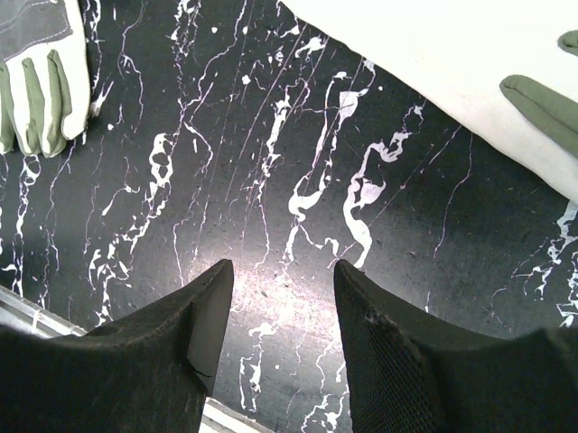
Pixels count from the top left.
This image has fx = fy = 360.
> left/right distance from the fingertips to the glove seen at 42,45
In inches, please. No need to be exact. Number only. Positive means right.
-9
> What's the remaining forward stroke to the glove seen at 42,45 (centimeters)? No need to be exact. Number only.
24
